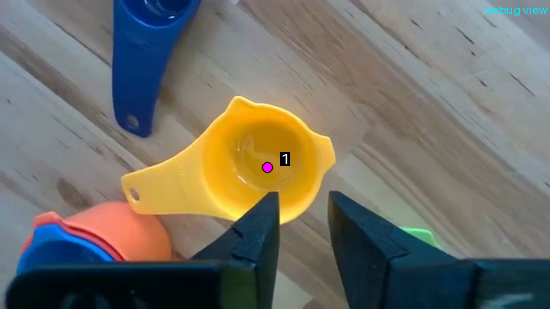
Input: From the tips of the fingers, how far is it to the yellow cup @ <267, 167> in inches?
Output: 3.6
